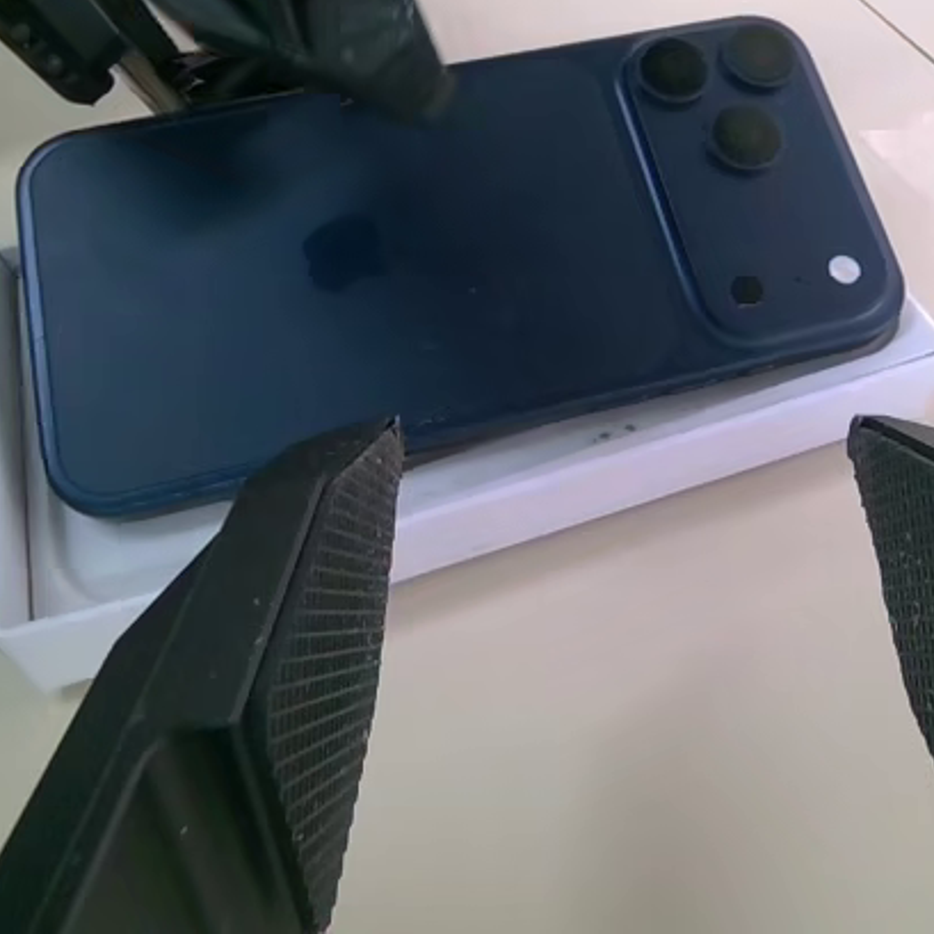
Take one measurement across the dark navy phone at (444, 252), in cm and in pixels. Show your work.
Actual size ~ 15.5 cm
Edge pixels: (31, 340), (855, 166)
Size in pixels = sqrt((855 - 31)**2 + (340 - 166)**2) = 842 px
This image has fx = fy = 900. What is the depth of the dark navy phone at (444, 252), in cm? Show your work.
Depth = focal length * actual size / size in pixels = 900 * 15.5 / 842 = 16.6 cm
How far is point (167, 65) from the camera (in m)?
0.170
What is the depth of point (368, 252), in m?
0.159
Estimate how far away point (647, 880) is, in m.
0.127
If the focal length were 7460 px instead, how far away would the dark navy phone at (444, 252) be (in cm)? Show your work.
Depth = focal length * actual size / size in pixels = 7460 * 15.5 / 842 = 137.3 cm
